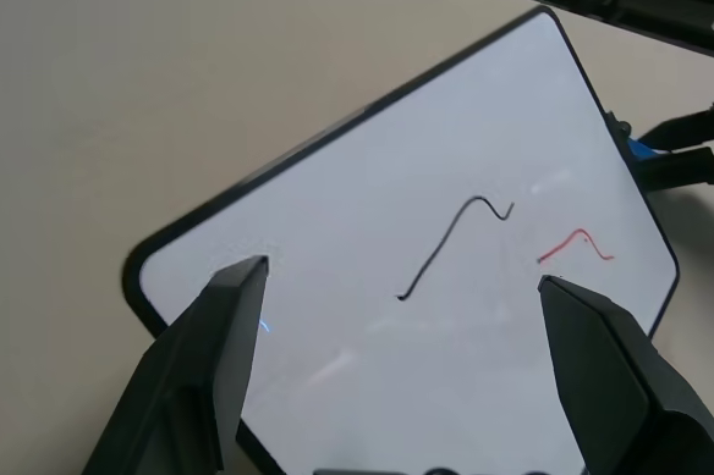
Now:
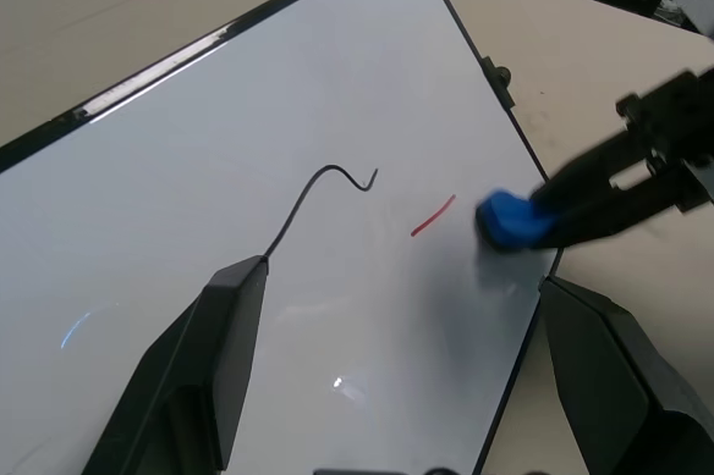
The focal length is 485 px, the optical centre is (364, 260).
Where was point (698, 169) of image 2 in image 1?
out of view
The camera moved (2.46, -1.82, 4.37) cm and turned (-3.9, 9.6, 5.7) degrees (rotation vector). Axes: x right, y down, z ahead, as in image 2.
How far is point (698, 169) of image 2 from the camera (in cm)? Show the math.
Same point in image 1: out of view, so can't triangulate
Depth by eye ≈ 20.5 cm
